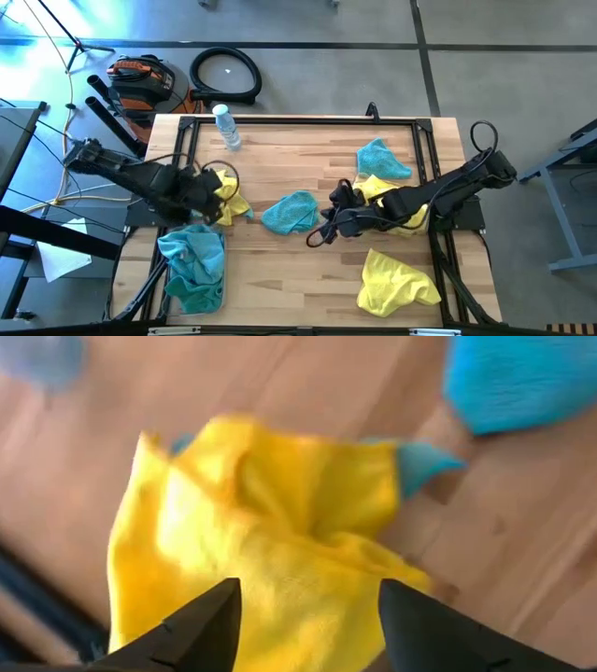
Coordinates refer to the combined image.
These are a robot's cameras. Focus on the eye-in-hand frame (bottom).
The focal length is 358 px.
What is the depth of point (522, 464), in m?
0.239
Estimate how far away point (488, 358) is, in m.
0.224
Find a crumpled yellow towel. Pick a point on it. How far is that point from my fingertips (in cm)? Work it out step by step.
Where the fingertips would meet: pixel (315, 598), depth ≈ 11.0 cm
Crumpled yellow towel: pixel (257, 554), depth ≈ 17.5 cm
Forward = object depth − fingertip depth = 17.5 − 11.0 = 6.5 cm
Right of the fingertips ≈ -2.2 cm
Down from the fingertips ≈ -1.0 cm
Distance = √(forward² + right² + down²) = √(6.5² + (-2.2)² + (-1.0)²) = 6.9 cm
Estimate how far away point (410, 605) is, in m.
0.085
